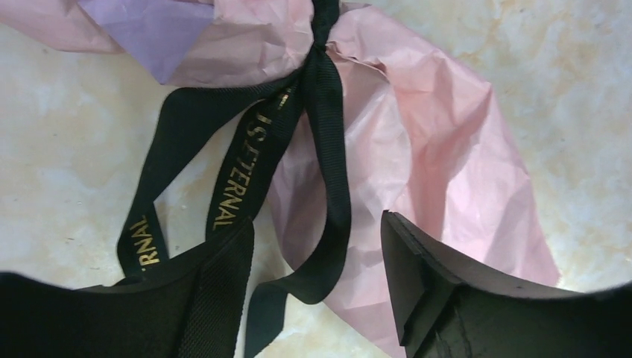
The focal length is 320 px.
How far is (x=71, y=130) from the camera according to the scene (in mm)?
172

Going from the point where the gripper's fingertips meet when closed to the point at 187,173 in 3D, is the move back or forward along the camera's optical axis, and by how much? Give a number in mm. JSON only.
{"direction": "forward", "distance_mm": 40}

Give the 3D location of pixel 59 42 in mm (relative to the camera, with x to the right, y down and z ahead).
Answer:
(-93, -48, 113)

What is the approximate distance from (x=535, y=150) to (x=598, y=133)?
6.6cm

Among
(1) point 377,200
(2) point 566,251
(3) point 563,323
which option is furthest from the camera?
(2) point 566,251

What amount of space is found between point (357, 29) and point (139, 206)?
13.1 cm

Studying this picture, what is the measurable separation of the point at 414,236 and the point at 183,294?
7.5 cm

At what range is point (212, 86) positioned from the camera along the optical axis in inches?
4.76

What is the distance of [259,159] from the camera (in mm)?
136

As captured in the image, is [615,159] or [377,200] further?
[615,159]

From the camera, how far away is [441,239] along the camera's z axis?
17.4cm

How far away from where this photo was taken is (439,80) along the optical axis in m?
0.160

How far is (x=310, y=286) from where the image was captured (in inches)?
5.71

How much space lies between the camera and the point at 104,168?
0.583ft

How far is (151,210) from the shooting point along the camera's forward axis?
173mm

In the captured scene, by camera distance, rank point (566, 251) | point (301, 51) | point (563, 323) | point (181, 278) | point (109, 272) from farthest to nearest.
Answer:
point (566, 251)
point (109, 272)
point (301, 51)
point (181, 278)
point (563, 323)

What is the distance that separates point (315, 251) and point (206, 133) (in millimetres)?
66

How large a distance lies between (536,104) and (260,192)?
0.736ft

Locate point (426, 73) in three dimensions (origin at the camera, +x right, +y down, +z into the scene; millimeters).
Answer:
(51, -51, 155)

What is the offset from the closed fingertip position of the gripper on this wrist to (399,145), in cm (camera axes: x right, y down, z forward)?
(3.7, -3.6, 0.6)

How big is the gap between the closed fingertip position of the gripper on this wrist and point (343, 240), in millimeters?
16

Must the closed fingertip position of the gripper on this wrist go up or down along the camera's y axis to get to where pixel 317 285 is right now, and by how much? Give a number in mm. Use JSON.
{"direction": "down", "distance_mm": 29}

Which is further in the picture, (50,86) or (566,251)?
(566,251)

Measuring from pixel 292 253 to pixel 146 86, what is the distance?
12.5 cm

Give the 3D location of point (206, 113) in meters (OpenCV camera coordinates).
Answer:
(-0.044, -0.025, 0.123)

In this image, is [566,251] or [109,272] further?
[566,251]

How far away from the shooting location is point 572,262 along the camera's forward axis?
0.889 feet
